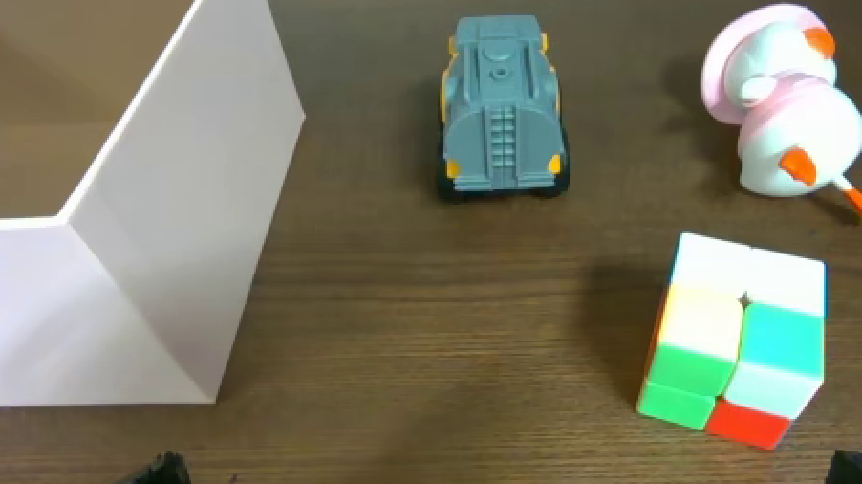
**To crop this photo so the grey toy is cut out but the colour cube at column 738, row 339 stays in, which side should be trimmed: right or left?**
Left

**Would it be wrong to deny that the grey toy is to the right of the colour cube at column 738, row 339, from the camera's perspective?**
No

